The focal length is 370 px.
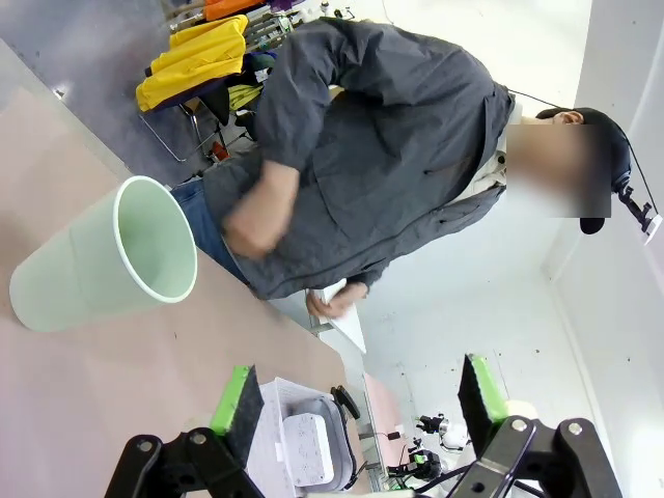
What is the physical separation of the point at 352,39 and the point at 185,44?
1.599m

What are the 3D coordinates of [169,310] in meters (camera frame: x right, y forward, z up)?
(-0.224, 0.456, -0.057)

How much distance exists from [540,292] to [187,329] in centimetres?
361.6

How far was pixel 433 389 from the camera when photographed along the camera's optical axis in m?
3.281

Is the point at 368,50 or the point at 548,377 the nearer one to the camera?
the point at 368,50

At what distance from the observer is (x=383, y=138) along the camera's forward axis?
2.072 ft

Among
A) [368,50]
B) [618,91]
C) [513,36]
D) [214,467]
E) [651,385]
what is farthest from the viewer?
[513,36]

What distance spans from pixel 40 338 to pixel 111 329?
9.6 centimetres

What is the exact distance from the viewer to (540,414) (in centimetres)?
283.6

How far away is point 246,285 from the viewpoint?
0.740 m

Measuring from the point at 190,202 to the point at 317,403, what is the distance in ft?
1.549

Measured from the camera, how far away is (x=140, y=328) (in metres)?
0.389

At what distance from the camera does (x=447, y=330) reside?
3.495 metres

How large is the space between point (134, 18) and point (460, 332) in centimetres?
376.7

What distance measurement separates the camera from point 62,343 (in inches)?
10.65

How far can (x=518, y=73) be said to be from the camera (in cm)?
297.0

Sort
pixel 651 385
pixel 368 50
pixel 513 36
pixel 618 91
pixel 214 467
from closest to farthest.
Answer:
pixel 214 467 → pixel 368 50 → pixel 618 91 → pixel 651 385 → pixel 513 36

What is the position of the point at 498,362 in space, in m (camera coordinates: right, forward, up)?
(1.471, 3.187, -0.886)

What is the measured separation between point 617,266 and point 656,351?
0.648 meters

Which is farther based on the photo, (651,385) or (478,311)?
(478,311)

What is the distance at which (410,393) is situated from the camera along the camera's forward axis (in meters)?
3.337

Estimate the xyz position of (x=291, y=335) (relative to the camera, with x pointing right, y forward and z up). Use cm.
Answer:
(-11.4, 86.1, -16.1)
